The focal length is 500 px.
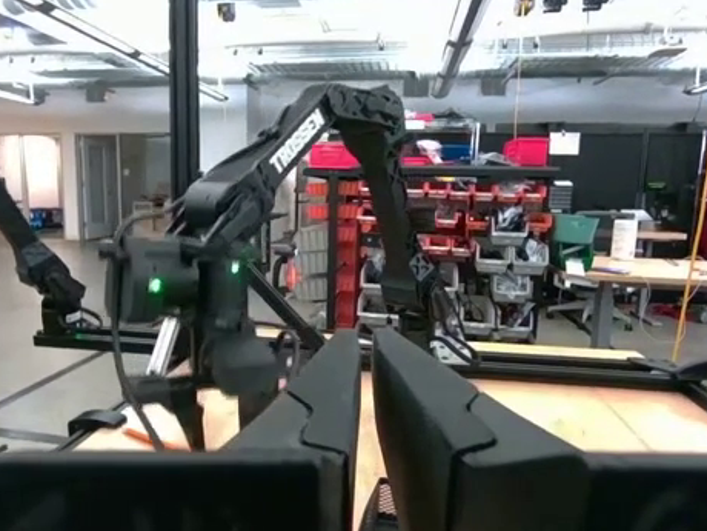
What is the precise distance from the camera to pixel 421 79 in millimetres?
4548

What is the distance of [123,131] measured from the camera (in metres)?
4.49

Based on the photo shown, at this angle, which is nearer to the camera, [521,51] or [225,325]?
[225,325]

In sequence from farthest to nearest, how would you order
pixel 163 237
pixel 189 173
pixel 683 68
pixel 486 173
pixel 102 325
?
pixel 683 68 → pixel 486 173 → pixel 102 325 → pixel 189 173 → pixel 163 237

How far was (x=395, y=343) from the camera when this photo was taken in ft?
0.31

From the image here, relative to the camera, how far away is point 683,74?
14.692 ft

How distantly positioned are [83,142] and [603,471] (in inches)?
205.35

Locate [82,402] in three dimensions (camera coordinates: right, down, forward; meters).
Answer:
(-1.326, 0.669, 2.325)

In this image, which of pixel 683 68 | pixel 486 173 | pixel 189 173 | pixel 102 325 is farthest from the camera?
pixel 683 68

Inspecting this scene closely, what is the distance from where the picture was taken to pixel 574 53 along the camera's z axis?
436.3cm

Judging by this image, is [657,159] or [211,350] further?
[657,159]

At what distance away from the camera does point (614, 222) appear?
2.60 m

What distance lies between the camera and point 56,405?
7.460 ft

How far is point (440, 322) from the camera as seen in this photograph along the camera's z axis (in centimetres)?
75.0

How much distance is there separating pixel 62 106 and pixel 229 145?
162.6 cm

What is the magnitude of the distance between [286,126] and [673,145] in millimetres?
4453

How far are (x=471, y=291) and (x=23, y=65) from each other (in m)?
4.53

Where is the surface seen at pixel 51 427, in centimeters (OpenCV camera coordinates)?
(-132.3, 70.8, 207.1)

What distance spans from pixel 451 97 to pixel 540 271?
282.7 centimetres

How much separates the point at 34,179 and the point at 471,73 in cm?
409.7

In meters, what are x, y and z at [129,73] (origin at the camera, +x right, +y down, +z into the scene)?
(-2.086, -1.791, 4.459)

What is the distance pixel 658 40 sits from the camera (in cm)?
429.5

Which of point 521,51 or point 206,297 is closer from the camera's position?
point 206,297
